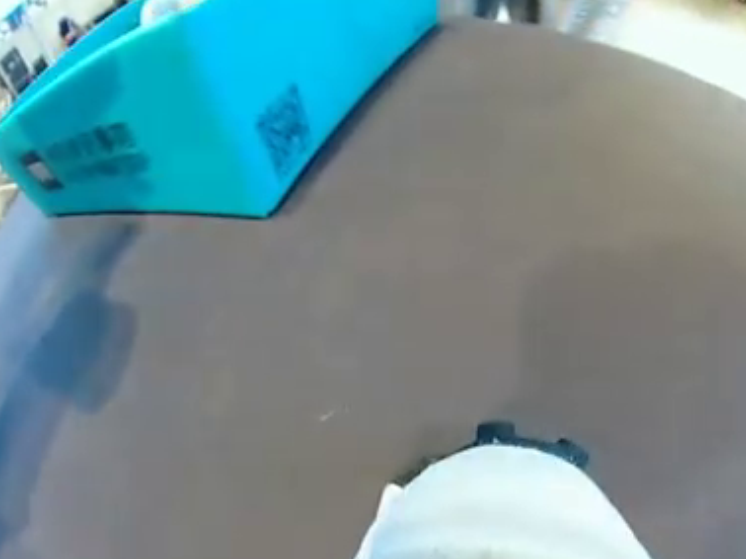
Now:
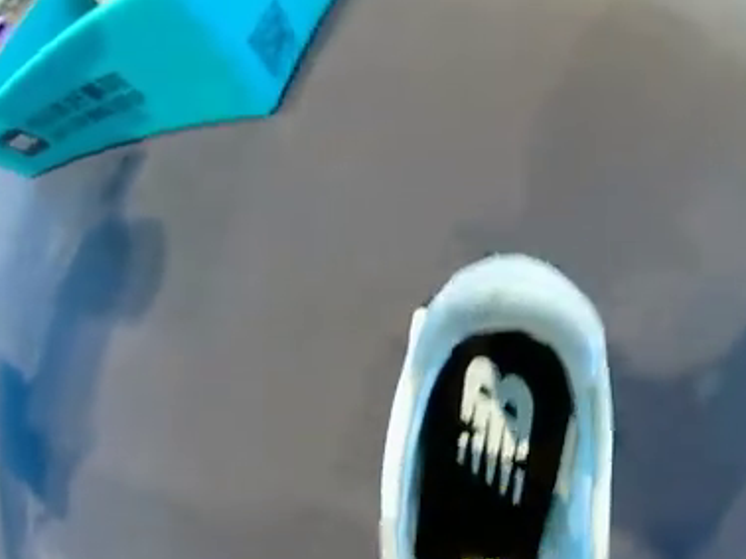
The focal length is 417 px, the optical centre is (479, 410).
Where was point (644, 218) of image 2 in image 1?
[669, 391]
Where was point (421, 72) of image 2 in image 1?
[435, 198]
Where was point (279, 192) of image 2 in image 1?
[258, 309]
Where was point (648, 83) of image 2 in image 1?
[676, 233]
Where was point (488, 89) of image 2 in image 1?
[505, 227]
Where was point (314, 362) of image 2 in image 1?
[261, 521]
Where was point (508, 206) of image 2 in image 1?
[513, 368]
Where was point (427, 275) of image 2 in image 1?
[407, 443]
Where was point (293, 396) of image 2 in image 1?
[231, 553]
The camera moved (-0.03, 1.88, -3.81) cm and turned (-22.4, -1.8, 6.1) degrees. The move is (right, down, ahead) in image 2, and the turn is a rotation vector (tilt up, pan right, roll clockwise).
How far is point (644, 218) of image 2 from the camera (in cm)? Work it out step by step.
Match in image 1: (669, 391)
Lens distortion: too large to triangulate
Depth by eye ≈ 20.3 cm
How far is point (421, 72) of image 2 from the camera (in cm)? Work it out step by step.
Match in image 1: (435, 198)
Lens distortion: too large to triangulate
Depth by eye ≈ 19.1 cm
